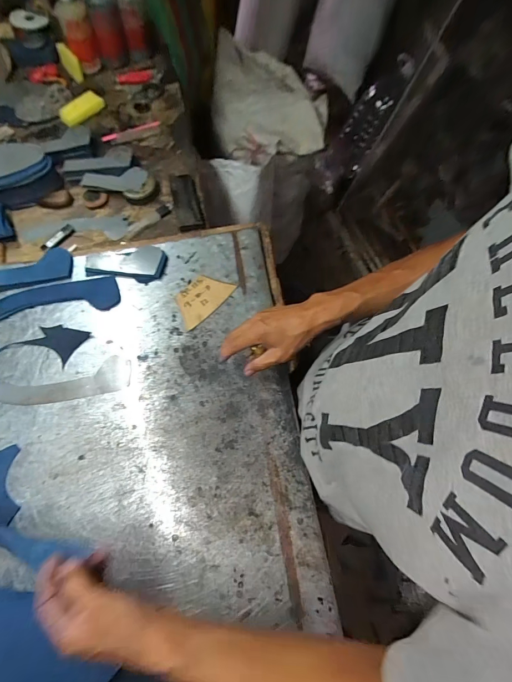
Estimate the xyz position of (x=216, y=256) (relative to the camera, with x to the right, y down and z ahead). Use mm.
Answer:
(-84, -159, 639)

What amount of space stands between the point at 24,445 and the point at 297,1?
2.275 meters

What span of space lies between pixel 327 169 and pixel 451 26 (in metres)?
0.558

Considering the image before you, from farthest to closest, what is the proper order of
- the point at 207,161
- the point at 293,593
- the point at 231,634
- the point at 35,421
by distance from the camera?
the point at 207,161 → the point at 35,421 → the point at 293,593 → the point at 231,634

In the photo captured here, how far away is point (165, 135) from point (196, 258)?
16.96 inches

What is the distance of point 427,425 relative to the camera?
0.262 meters

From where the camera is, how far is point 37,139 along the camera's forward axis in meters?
0.792

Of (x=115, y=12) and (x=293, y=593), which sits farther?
(x=115, y=12)

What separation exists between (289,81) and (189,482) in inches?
51.28

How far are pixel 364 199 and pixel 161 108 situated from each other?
4.316ft

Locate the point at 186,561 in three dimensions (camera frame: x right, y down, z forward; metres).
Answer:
(-0.102, 0.320, 0.425)

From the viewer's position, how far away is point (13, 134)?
0.797 meters

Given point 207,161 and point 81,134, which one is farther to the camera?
point 207,161

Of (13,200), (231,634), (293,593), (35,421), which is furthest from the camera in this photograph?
(13,200)

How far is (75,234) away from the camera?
0.669 m

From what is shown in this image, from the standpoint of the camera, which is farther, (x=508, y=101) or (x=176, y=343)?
(x=508, y=101)

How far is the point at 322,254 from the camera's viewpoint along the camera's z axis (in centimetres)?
192.6

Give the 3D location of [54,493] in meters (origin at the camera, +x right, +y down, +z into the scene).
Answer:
(-0.313, 0.236, 0.442)

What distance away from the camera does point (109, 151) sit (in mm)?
765

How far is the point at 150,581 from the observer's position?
40.9 centimetres

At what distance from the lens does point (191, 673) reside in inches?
9.50

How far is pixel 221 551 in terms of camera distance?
0.433 m

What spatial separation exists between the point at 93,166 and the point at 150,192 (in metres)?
0.146
